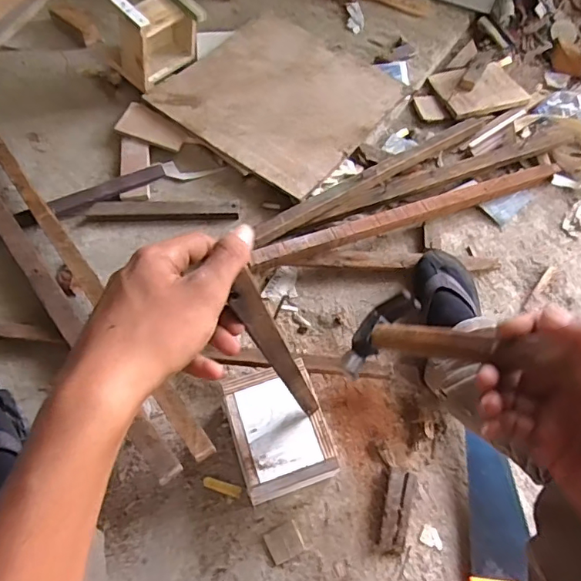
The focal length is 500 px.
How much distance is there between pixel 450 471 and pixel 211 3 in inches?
43.36

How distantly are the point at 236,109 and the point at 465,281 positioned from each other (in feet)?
1.740

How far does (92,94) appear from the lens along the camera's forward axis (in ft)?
3.358

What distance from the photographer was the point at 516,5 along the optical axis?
3.790 feet

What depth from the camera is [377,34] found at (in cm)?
113.8

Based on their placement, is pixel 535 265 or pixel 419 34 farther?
pixel 419 34

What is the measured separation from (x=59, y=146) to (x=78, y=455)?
0.897m

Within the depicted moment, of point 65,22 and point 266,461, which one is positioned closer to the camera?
point 266,461

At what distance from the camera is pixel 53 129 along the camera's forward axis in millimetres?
983

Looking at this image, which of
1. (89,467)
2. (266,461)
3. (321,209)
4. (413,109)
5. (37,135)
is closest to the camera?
(89,467)

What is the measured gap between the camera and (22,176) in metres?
0.883

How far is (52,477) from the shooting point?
208 millimetres

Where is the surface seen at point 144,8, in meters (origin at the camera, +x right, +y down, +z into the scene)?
(-0.272, -0.525, 0.930)

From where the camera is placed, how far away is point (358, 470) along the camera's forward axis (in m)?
0.746

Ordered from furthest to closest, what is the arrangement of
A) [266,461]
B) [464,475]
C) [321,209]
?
1. [321,209]
2. [464,475]
3. [266,461]

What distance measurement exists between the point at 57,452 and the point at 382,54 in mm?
1094

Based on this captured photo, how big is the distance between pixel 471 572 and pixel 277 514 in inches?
10.82

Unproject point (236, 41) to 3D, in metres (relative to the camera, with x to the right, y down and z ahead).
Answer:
(-0.114, -0.530, 1.069)

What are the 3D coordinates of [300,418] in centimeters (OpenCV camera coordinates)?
(1.3, 17.2, 67.4)

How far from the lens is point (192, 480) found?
2.399 ft

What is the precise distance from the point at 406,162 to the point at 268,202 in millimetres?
273

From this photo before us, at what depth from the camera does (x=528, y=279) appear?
2.981ft

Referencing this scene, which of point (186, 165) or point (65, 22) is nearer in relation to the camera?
point (186, 165)
